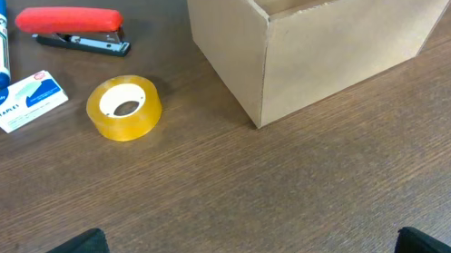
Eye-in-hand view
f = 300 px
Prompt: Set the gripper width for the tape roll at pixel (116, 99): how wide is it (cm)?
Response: To fit around the tape roll at pixel (116, 99), the fingers should spread 5 centimetres.

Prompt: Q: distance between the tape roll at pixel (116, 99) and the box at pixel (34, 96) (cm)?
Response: The distance separating the tape roll at pixel (116, 99) and the box at pixel (34, 96) is roughly 6 centimetres.

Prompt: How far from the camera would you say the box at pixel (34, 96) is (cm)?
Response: The camera sees the box at pixel (34, 96) at a depth of 24 centimetres.

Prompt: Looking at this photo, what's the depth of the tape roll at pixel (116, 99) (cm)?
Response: Relative to the camera, the tape roll at pixel (116, 99) sits at a depth of 25 centimetres.

